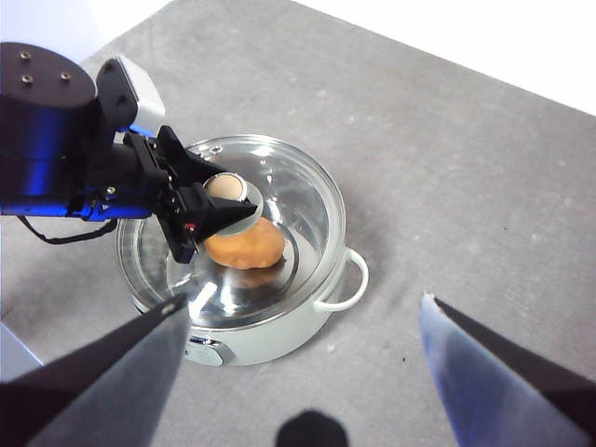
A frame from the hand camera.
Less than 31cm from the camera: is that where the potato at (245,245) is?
no
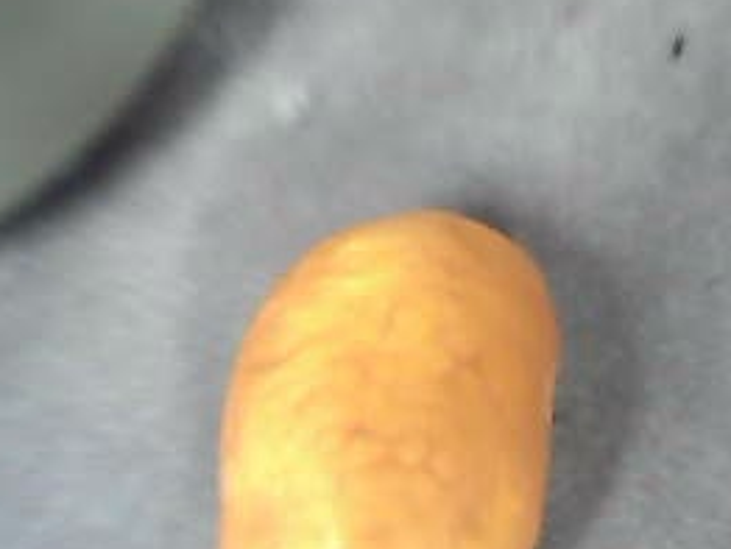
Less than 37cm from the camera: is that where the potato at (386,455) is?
yes
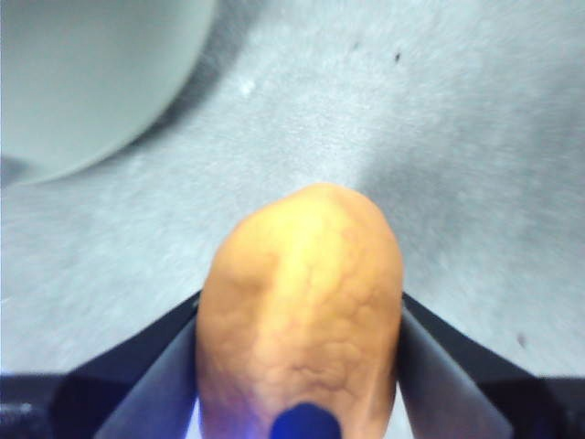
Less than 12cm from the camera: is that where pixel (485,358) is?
yes
